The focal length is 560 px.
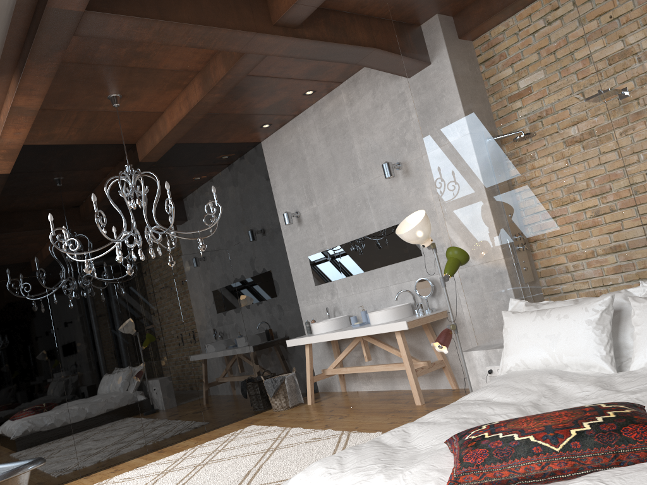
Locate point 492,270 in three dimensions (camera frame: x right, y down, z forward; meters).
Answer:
(1.25, 0.21, 4.14)

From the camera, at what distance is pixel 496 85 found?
3929 millimetres

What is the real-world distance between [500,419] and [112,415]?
436cm

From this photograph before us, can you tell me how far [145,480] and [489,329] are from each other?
9.99ft

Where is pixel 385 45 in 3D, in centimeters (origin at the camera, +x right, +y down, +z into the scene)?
(53, -169, 481)

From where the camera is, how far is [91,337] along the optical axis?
5.70m

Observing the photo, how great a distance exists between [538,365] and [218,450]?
123 inches

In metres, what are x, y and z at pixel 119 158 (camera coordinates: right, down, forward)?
(-2.29, -0.94, 6.30)

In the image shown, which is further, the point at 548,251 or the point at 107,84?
the point at 107,84

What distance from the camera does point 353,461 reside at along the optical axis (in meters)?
2.42

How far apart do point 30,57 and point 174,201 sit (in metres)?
3.04

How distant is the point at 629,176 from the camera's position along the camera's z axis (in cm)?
331

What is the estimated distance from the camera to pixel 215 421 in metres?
6.26

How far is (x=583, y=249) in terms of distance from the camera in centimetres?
359

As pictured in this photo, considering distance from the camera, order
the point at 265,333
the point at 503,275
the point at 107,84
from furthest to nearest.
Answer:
the point at 265,333
the point at 107,84
the point at 503,275

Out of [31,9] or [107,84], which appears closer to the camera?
[31,9]

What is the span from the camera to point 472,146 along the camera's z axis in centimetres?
415

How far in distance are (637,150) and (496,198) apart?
1.00m

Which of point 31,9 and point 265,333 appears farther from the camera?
point 265,333

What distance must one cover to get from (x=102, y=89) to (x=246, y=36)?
168 cm

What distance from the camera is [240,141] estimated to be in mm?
7270

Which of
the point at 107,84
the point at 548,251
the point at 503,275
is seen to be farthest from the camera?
the point at 107,84

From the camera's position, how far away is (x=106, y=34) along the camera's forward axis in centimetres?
357
